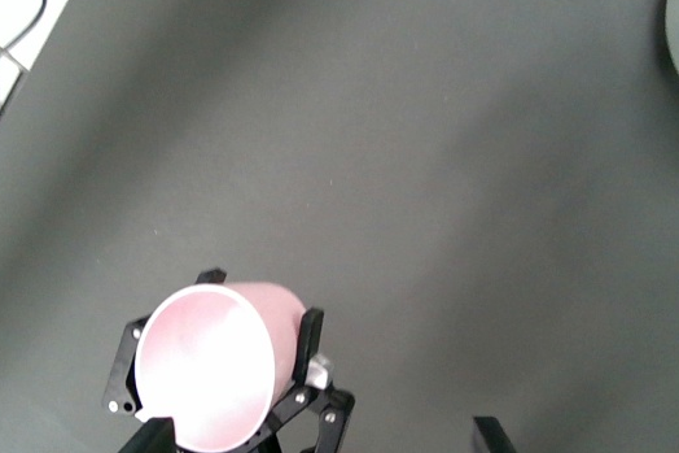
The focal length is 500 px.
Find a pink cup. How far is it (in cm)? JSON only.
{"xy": [218, 345], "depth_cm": 28.9}
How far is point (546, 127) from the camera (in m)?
0.56
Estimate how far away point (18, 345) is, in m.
0.76
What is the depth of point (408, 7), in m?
0.54
